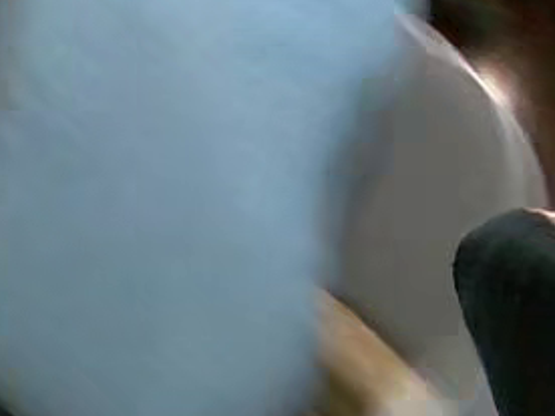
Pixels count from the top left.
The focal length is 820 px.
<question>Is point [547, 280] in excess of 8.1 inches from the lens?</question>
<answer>no</answer>
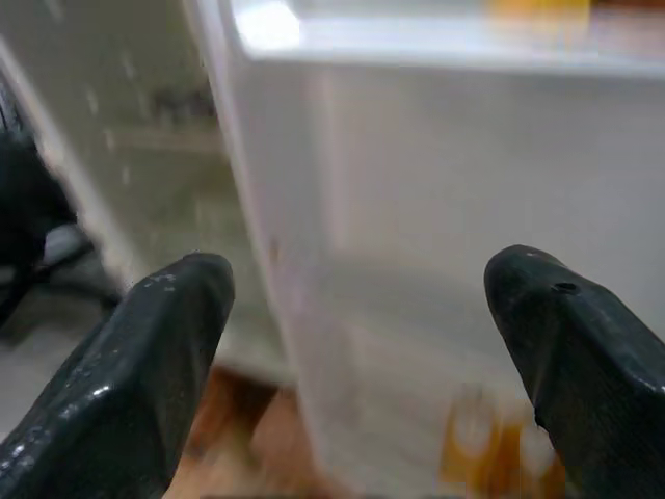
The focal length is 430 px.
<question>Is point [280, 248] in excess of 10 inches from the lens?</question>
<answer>yes</answer>
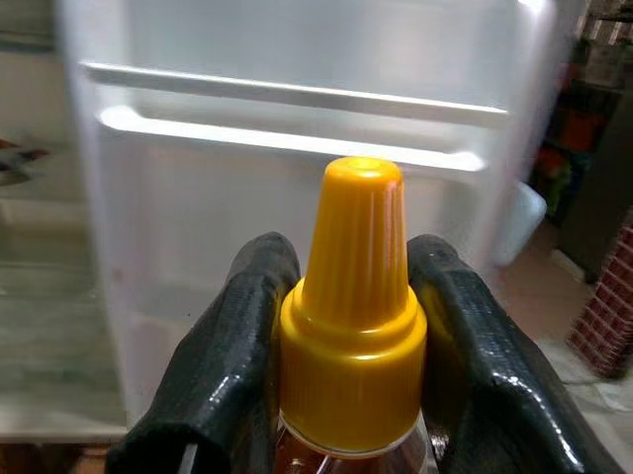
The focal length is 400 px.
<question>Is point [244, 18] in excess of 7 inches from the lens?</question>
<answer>yes</answer>
